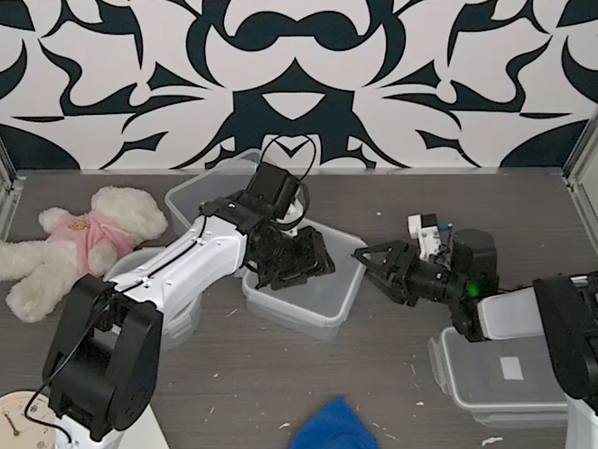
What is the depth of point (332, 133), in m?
1.21
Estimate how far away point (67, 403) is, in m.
0.57
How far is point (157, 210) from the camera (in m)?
1.07
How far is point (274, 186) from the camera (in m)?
0.78
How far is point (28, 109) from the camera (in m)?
1.15
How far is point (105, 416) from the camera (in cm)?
54.6
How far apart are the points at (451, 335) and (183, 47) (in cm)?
67.2
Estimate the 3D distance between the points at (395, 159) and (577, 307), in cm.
70.1
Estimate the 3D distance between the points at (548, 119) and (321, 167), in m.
0.45
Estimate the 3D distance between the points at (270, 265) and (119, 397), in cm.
34.0
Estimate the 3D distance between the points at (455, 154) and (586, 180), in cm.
28.0
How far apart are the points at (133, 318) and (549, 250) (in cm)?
85.8
